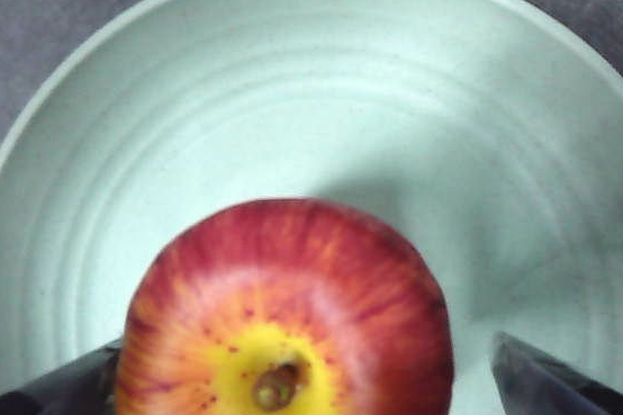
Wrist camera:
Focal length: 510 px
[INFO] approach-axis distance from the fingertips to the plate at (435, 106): 2.6 cm
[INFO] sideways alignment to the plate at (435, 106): 3.1 cm to the right
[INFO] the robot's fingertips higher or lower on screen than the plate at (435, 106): lower
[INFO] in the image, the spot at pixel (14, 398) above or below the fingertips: below
